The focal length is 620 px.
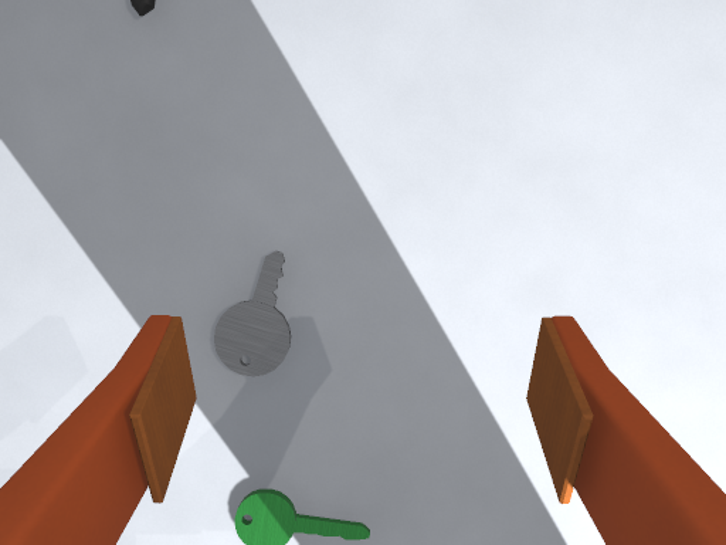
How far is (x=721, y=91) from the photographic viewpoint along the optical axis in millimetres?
219

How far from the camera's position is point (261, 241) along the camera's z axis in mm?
224

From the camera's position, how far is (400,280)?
8.85 inches

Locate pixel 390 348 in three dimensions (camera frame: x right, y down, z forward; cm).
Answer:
(1.0, 2.8, 22.7)

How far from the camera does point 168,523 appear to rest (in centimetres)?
23.2

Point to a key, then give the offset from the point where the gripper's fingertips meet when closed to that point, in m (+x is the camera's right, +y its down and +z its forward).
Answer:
[255,327], offset (-0.038, 0.001, 0.089)

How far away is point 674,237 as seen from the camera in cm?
22.3

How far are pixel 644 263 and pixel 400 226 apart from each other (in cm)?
8.9

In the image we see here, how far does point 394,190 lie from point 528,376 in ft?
0.275

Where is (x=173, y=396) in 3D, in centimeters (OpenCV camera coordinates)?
(-3.7, 2.5, 12.2)

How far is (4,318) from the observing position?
0.742 feet

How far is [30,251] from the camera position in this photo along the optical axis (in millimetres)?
224

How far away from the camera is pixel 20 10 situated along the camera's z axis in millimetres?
217

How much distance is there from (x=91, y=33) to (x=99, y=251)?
7.7cm

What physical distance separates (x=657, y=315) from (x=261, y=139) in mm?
157
